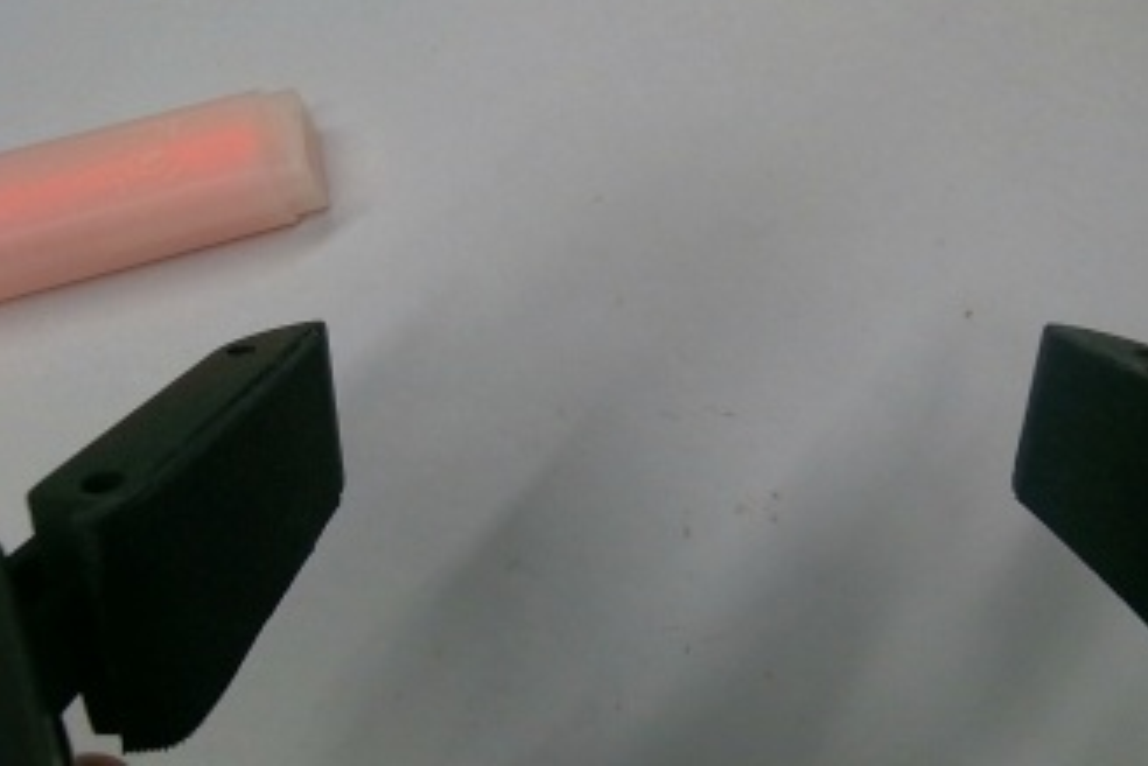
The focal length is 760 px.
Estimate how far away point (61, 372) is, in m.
0.14
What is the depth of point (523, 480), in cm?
12.7
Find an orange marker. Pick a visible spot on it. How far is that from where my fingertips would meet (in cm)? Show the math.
Where the fingertips would meet: at (691, 360), depth ≈ 11.2 cm
Orange marker: at (92, 197), depth ≈ 13.5 cm
Ahead = object depth - fingertip depth = 13.5 - 11.2 = 2.3 cm
Right of the fingertips ≈ -10.5 cm
Down from the fingertips ≈ -2.9 cm
Distance = sqrt(ahead^2 + right^2 + down^2) = sqrt(2.3^2 + (-10.5)^2 + (-2.9)^2) = 11.1 cm
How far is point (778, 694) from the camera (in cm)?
11.3
